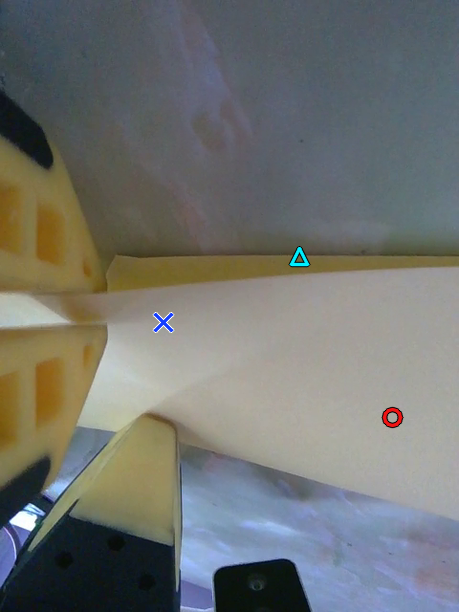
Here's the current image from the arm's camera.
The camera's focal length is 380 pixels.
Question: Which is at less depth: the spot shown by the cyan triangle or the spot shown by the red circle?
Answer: The spot shown by the cyan triangle.

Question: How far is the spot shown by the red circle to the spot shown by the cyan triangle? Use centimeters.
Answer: About 5.6 cm.

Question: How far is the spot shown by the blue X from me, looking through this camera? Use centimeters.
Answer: About 10.1 cm.

